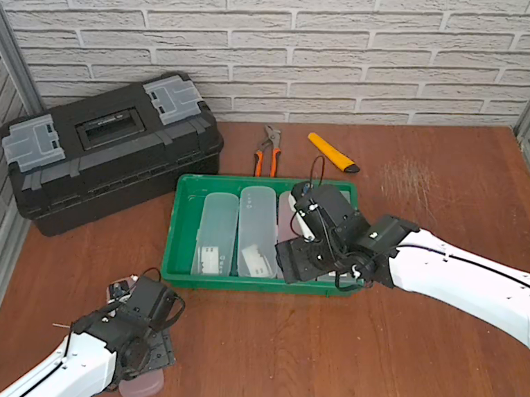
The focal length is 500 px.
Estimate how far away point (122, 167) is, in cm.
94.7
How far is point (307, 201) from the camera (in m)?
0.675
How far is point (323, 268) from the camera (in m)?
0.748
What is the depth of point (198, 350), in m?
0.893
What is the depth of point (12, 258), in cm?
102.8
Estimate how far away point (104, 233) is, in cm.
104.8
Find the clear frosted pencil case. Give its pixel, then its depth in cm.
(213, 255), 98.0 cm
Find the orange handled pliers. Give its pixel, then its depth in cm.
(274, 135), 120.5 cm
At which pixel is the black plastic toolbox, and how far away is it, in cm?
(64, 163), 92.8 cm
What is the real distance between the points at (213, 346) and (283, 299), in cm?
15.5
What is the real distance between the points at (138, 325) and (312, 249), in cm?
27.3
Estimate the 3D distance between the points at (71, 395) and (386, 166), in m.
0.838
